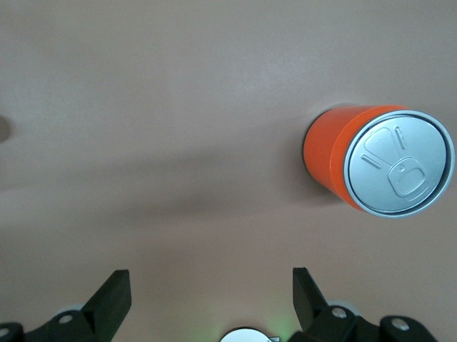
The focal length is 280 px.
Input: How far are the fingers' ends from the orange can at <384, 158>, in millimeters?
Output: 341 mm
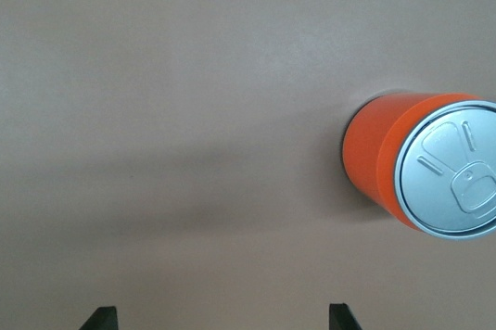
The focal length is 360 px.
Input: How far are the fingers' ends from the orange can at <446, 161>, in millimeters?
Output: 342 mm
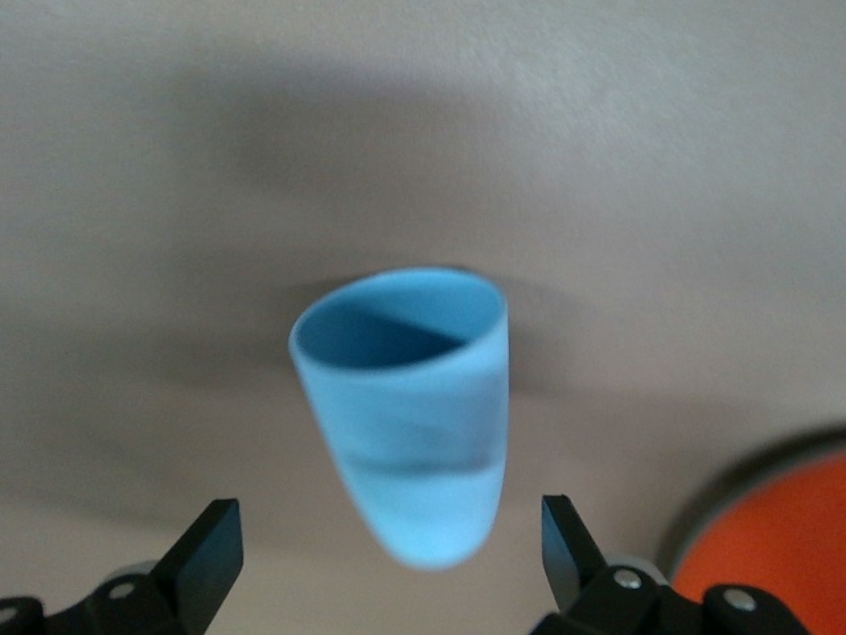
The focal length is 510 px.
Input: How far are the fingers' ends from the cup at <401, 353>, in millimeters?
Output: 67 mm
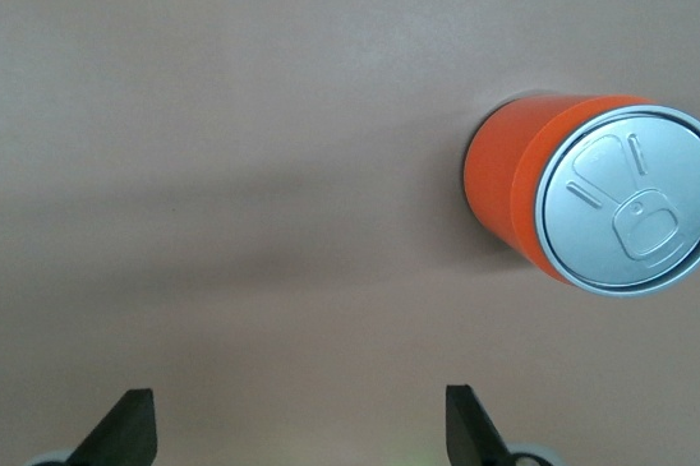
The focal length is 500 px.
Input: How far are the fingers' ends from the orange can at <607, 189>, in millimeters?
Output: 342 mm
